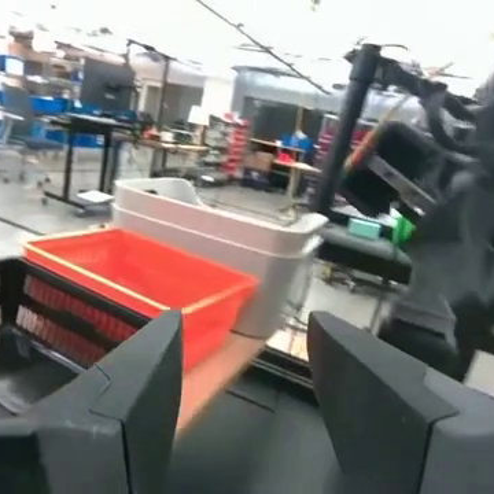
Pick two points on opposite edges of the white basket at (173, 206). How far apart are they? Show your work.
Actual size ≈ 18.4 cm
Edge pixels: (115, 187), (309, 237)
Size in the image = √((309 − 115)² + (237 − 187)²) = 200 px
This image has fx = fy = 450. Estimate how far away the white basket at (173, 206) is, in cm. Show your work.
Depth = focal length × actual size / size in the image = 450 × 18.4 / 200 = 41.4 cm
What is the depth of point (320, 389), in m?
0.095
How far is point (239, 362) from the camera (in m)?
0.356
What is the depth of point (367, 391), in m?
0.075
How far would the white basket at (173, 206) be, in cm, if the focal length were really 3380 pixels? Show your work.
Depth = focal length × actual size / size in the image = 3380 × 18.4 / 200 = 311.0 cm
